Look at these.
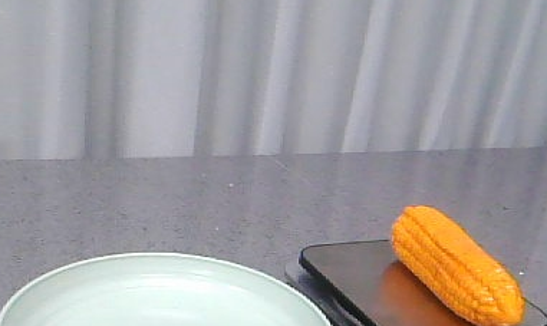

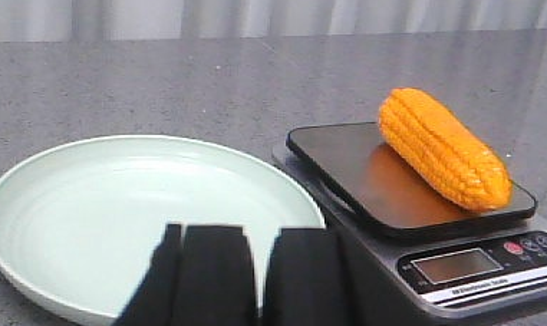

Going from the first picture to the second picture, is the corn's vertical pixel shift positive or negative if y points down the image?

negative

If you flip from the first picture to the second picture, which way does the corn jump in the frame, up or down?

up

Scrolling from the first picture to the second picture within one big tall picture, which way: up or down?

down

